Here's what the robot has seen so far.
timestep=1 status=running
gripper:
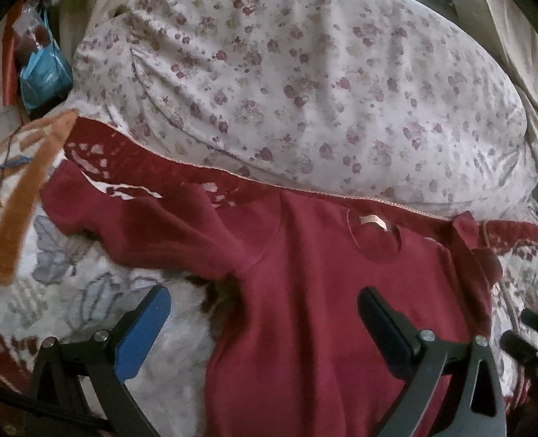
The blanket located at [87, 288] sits nineteen centimetres from the camera.
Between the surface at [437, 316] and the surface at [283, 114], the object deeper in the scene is the surface at [283, 114].
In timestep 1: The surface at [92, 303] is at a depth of seventeen centimetres.
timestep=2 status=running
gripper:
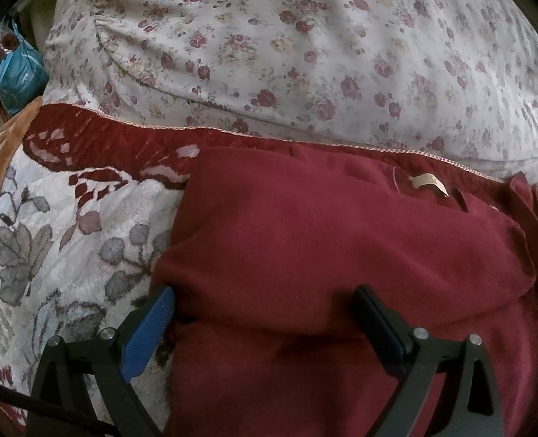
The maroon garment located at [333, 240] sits twelve centimetres from the camera.
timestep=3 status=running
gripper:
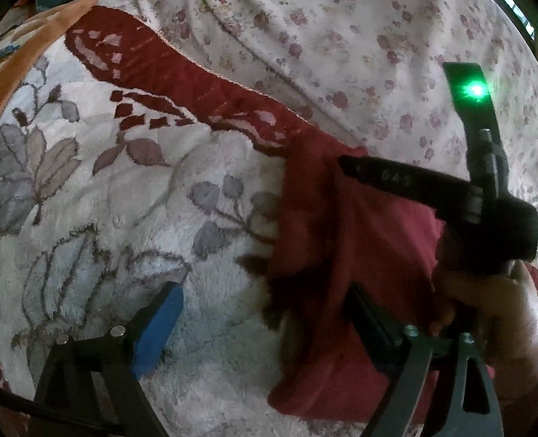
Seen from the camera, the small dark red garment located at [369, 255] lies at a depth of fourteen centimetres.
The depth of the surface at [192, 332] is ten centimetres.
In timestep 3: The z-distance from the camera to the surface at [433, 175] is nine centimetres.
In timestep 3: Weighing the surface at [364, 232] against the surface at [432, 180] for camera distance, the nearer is the surface at [432, 180].
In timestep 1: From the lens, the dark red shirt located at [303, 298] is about twenty centimetres away.
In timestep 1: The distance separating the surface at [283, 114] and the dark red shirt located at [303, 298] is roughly thirty-two centimetres.
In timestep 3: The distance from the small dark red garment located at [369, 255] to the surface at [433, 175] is seven centimetres.
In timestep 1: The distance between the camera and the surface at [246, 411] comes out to thirteen centimetres.
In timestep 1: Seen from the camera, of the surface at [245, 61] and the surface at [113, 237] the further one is the surface at [245, 61].
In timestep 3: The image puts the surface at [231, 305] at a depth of twelve centimetres.
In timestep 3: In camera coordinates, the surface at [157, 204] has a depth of thirteen centimetres.
